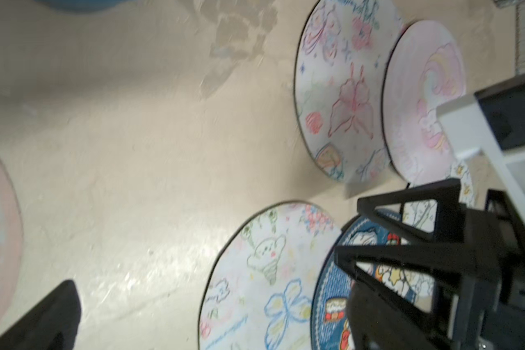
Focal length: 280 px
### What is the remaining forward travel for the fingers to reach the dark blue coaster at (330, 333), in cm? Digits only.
10.2

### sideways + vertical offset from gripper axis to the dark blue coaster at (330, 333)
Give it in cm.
10.5 right, 19.6 down

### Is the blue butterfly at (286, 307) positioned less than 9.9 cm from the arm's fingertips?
No.

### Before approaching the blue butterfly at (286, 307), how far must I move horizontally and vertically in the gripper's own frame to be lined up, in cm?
5.6 right, 15.0 down

